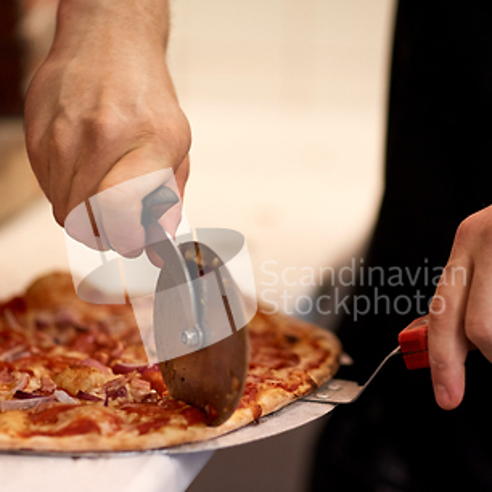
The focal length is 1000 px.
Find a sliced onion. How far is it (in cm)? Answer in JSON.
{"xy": [24, 402], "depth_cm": 63.2}
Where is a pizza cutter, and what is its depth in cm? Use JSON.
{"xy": [196, 320], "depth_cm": 59.2}
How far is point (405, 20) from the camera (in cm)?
85.5
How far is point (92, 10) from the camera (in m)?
0.714
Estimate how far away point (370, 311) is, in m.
0.887
